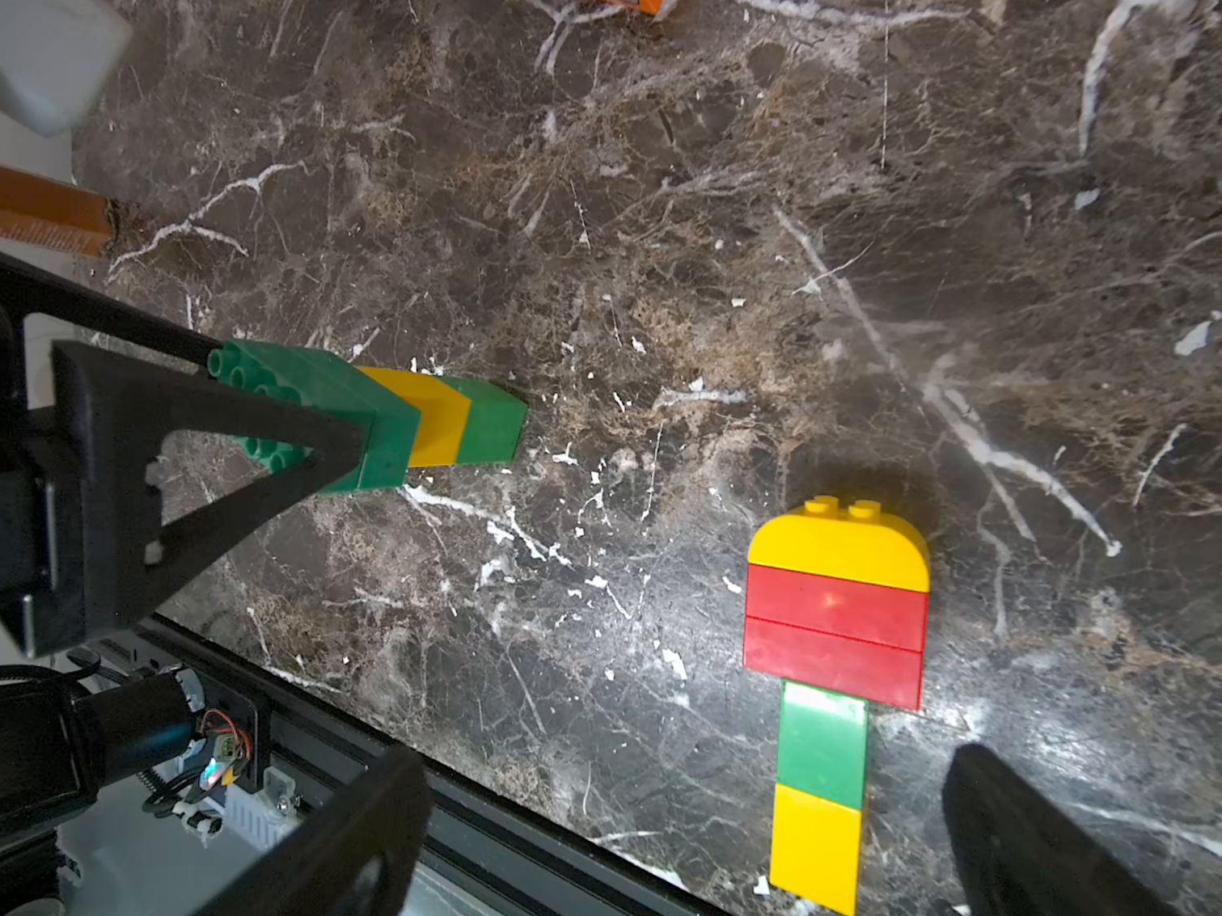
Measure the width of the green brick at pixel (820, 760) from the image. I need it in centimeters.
~3.1 centimeters
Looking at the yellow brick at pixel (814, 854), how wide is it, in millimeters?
~32 millimeters
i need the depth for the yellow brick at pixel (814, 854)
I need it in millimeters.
~202 millimeters
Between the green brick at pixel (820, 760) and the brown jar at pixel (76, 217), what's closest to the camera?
The green brick
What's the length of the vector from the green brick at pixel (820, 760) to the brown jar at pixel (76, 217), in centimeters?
~69.4 centimeters
